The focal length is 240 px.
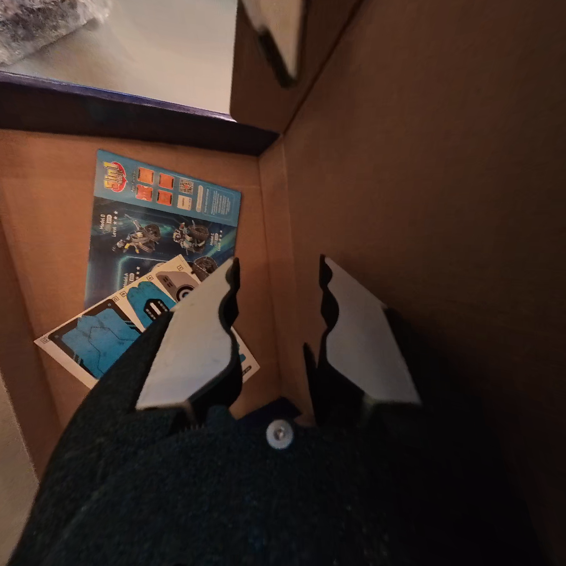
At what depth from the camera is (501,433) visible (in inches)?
3.19

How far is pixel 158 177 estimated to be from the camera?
22.3cm

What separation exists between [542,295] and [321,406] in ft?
0.601

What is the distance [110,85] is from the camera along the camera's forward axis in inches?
7.86

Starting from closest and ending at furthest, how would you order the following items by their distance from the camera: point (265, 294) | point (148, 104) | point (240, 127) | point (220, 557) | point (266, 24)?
point (220, 557) < point (266, 24) < point (148, 104) < point (240, 127) < point (265, 294)

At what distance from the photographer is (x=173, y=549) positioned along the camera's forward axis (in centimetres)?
3.8

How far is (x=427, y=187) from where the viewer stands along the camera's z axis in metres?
0.091

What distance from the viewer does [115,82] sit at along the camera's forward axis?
20.1 cm

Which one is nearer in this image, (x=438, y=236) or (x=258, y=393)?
(x=438, y=236)

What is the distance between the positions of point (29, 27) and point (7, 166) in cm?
9.3

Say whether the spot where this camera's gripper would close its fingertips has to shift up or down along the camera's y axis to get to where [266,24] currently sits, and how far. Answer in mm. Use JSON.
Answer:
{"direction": "up", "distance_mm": 60}

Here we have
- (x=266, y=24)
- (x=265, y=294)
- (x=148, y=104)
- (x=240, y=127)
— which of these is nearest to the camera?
(x=266, y=24)

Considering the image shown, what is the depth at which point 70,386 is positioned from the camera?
0.674 ft

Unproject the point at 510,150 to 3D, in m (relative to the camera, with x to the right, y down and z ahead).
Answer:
(0.064, -0.037, 0.067)

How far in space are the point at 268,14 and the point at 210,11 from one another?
0.850 ft

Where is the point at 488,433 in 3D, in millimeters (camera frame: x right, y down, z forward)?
(48, 35, 55)

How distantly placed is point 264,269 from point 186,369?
0.737ft

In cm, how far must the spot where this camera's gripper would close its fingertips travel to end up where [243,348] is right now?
17.1

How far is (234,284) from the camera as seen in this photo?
0.122 meters

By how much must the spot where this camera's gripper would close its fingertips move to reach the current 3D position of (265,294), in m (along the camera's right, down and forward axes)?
(-0.020, 0.030, 0.141)

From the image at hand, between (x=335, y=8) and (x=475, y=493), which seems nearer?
(x=475, y=493)

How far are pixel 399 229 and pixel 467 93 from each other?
0.160 ft

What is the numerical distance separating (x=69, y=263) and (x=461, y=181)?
0.873 feet

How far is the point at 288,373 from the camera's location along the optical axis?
280 mm

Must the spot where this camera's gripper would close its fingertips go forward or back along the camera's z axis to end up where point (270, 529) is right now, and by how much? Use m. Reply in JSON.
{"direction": "back", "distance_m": 0.113}

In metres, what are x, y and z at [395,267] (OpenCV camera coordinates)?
(0.054, -0.007, 0.113)

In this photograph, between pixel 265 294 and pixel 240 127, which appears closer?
pixel 240 127
